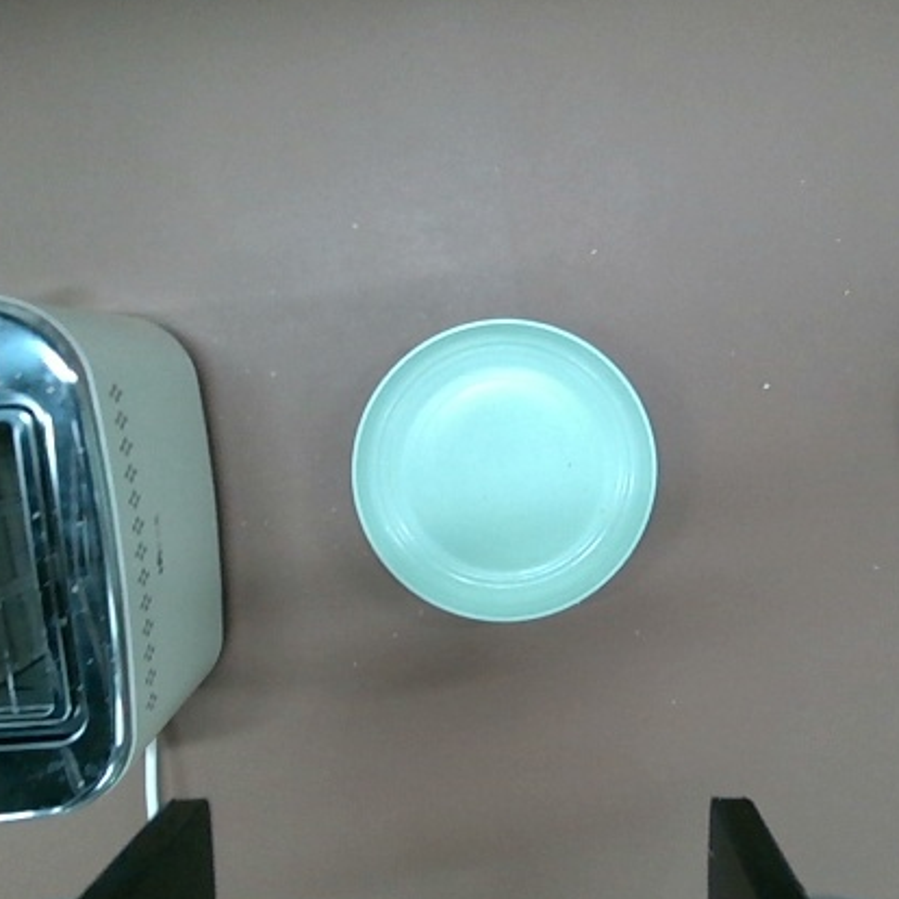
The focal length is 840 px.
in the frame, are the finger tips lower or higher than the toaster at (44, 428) The finger tips are lower in the frame.
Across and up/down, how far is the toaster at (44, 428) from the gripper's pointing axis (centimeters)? Shift 20 cm left and 7 cm up.
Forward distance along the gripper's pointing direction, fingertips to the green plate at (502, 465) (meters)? Roughly 0.41 m ahead of the tips.
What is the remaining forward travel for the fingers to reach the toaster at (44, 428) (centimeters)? I'd say 22 cm.
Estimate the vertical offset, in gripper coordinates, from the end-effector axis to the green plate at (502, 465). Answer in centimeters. You'd move 5 cm up.
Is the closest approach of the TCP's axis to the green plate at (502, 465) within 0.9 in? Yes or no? no
